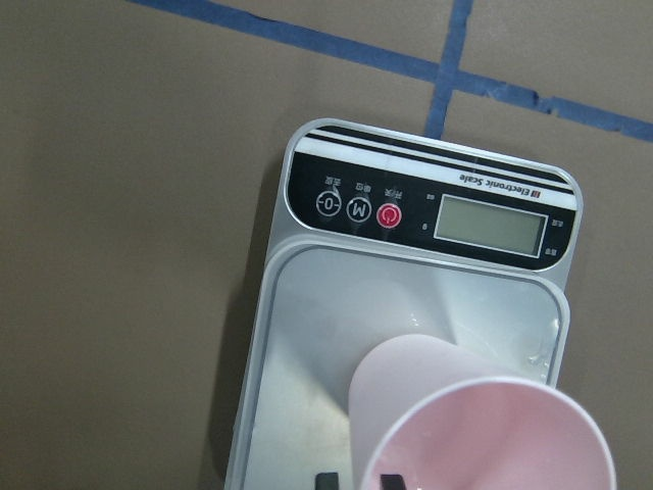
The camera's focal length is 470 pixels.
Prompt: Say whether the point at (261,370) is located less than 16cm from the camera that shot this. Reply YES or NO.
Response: NO

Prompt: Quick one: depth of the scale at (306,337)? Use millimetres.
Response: Estimated at 218mm.

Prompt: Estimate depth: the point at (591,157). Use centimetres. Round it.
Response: The depth is 25cm.

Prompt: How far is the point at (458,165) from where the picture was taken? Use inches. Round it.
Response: 9in, roughly.

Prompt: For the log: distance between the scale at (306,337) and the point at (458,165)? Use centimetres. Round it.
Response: About 11cm apart.

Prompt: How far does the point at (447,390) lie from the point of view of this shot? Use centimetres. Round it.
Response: 15cm, roughly.

